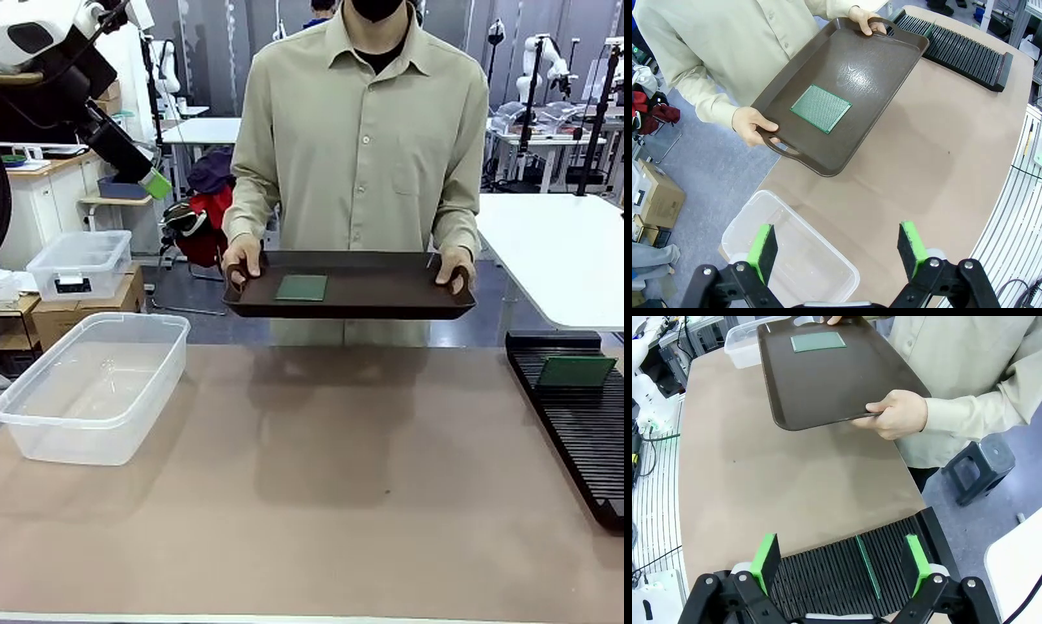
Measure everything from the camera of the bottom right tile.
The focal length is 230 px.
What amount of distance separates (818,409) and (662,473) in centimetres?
71.6

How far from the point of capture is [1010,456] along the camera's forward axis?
113.1 cm

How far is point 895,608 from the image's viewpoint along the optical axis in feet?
1.307

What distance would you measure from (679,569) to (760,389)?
0.631m

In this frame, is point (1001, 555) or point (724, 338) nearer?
point (1001, 555)

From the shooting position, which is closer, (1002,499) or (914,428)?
(914,428)

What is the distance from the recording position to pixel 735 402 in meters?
0.652

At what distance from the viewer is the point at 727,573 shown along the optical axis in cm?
40.0

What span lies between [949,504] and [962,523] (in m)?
0.151

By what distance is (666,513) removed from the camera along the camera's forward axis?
2.070ft

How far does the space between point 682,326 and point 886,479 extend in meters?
1.889

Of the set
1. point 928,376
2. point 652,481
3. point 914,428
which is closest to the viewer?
point 914,428

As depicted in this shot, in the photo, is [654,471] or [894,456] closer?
[894,456]

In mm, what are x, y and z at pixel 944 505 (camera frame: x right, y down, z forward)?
(708, 199, 1389)

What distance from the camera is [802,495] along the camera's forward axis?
0.520m

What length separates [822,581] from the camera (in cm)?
42.6

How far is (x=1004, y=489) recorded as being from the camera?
56.18 inches

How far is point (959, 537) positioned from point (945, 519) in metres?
0.154

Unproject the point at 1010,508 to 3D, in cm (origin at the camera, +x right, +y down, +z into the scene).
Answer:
(129.2, 24.5, 135.8)

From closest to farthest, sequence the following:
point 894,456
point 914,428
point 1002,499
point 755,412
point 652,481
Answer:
1. point 914,428
2. point 894,456
3. point 755,412
4. point 652,481
5. point 1002,499

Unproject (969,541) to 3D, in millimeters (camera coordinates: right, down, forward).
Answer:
(859, 428, 1273)

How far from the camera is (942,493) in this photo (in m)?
1.426

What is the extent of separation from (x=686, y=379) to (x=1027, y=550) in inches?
99.61
